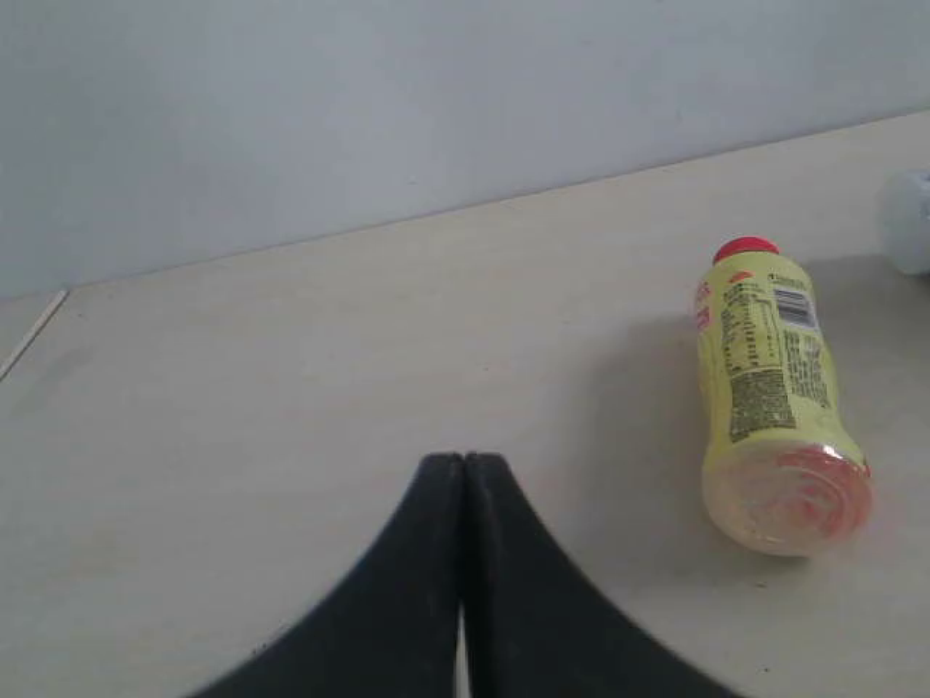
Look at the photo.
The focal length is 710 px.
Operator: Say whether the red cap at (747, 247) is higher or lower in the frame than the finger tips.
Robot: Higher.
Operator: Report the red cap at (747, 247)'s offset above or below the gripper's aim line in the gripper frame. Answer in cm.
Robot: Down 3.9 cm.
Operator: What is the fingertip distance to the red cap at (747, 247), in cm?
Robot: 35.2 cm.
